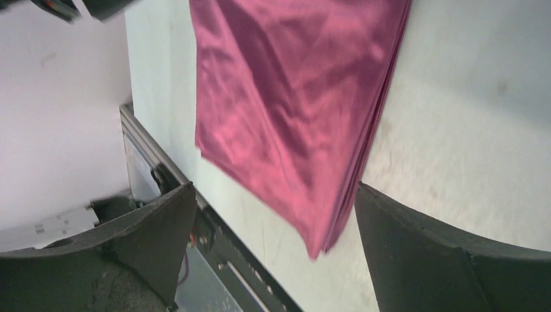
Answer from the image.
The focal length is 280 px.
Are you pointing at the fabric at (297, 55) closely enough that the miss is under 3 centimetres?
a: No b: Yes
b
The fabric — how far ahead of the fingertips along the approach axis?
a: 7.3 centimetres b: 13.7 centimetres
b
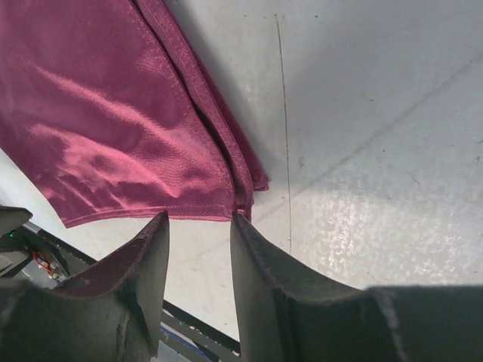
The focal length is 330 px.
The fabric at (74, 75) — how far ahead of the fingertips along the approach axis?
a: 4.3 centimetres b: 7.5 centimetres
b
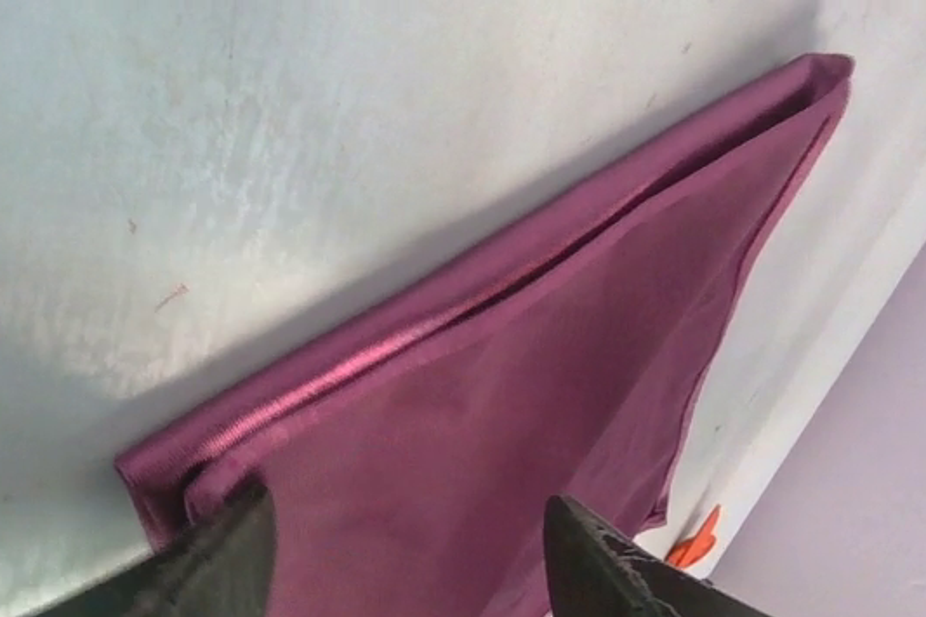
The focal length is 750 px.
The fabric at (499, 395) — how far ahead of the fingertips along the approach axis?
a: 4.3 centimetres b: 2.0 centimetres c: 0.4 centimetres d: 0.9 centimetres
a
